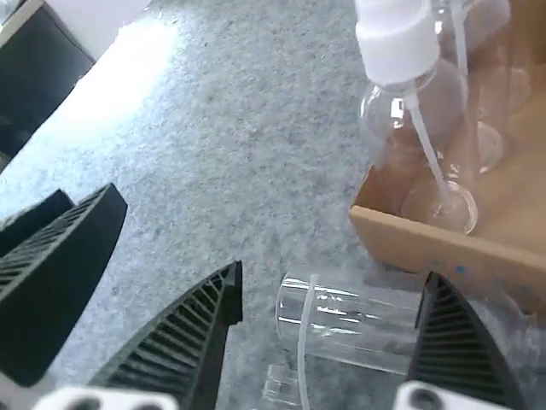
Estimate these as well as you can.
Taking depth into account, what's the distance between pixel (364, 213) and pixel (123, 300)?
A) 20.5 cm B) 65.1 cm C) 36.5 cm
A) 20.5 cm
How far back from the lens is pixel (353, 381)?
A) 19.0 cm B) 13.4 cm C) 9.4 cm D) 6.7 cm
A) 19.0 cm
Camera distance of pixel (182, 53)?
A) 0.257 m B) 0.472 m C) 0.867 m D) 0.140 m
B) 0.472 m
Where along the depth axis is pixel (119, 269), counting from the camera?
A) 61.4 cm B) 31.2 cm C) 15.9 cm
B) 31.2 cm
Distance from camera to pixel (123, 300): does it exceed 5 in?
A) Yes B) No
A) Yes
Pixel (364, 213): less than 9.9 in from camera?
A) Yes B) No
A) Yes
